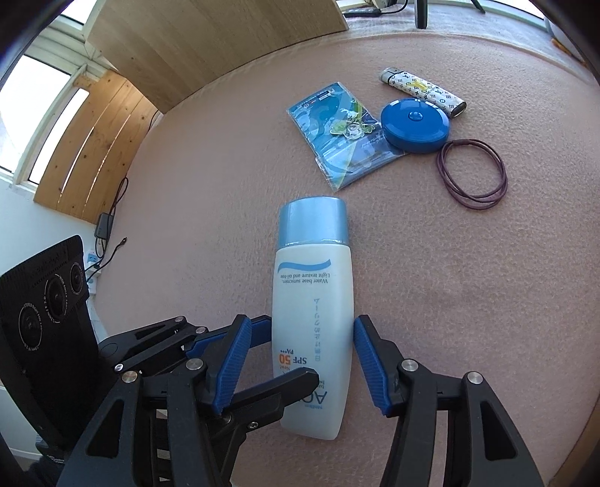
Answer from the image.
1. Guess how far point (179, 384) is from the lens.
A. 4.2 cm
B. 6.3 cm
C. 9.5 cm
B
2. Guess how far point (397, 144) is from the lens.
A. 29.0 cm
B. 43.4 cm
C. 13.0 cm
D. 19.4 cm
C
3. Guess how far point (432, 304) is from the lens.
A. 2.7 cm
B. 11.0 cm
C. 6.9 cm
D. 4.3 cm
B
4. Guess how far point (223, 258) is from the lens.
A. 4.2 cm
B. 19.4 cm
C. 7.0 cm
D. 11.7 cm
B
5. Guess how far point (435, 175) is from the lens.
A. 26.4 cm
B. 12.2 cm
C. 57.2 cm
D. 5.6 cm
B
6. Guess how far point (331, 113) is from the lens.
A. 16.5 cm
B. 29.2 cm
A
